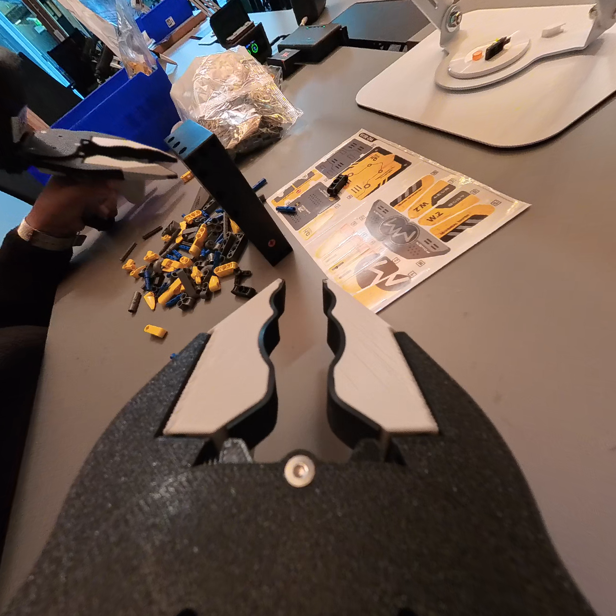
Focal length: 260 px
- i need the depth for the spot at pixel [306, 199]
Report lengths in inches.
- 10.2 in
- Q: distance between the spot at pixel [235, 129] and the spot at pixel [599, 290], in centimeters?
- 38.7 cm
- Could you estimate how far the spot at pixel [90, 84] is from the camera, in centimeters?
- 272.7 cm
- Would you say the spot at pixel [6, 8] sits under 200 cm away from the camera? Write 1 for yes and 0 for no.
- 0
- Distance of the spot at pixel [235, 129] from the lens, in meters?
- 0.336 m
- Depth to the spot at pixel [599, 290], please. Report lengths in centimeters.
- 13.0 cm
